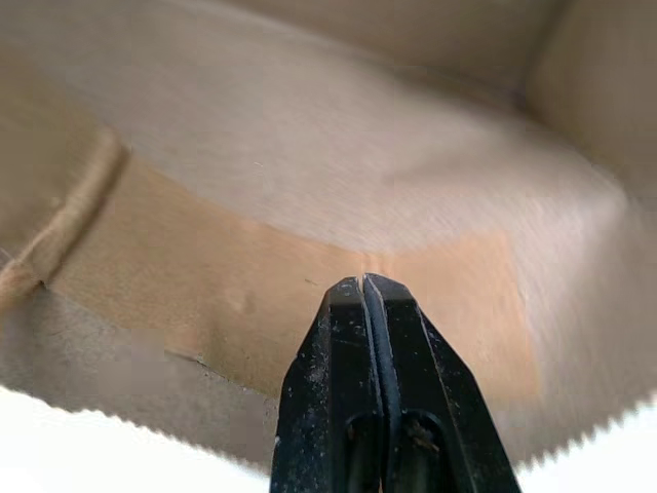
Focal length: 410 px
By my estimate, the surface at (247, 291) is 5 inches from the camera.
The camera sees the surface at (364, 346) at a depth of 3 inches.
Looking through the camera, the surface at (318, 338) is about 3 inches away.
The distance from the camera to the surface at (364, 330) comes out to 3 inches.
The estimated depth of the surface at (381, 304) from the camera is 3 inches.
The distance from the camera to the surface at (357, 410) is 2 inches.
